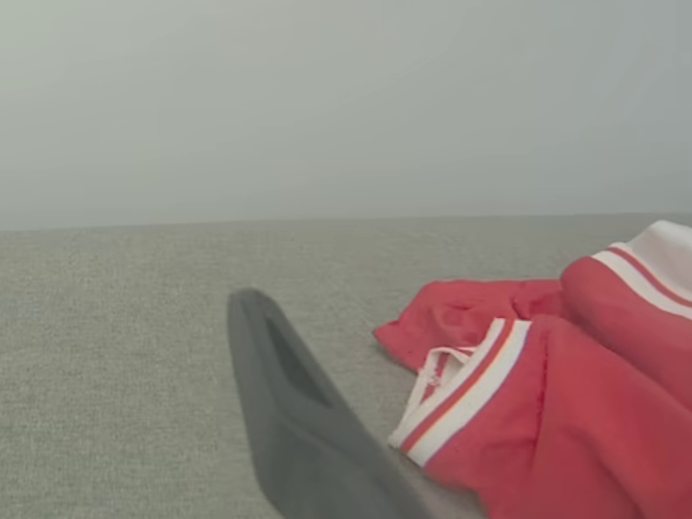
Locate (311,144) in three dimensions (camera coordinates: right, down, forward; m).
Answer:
(-0.032, -0.108, 0.664)

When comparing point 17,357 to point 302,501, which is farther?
point 17,357

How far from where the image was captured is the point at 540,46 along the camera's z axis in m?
0.686

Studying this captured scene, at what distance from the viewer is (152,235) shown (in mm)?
463

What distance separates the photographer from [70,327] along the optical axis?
33.8 cm

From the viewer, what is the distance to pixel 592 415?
0.262 m

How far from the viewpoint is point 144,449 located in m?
0.270

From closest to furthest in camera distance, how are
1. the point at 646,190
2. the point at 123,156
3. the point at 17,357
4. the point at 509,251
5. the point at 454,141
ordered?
the point at 17,357
the point at 509,251
the point at 123,156
the point at 454,141
the point at 646,190

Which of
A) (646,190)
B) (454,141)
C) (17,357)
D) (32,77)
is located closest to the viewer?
(17,357)

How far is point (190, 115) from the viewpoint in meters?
0.617

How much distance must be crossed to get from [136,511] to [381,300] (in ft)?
0.644

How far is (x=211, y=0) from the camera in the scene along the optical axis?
58.0cm

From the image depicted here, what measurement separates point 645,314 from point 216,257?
0.749 ft

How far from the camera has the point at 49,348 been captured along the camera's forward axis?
1.047ft

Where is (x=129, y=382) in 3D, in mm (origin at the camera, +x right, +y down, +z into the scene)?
(-97, 57, 305)

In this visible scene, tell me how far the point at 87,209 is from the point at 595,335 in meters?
0.466

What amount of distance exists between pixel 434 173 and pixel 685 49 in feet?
0.795

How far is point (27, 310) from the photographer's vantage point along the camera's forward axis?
348mm

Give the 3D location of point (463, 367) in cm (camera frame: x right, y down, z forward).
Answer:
(4.5, 4.4, 30.5)

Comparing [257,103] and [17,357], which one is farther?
[257,103]

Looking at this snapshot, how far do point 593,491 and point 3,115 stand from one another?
534mm

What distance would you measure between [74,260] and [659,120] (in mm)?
582
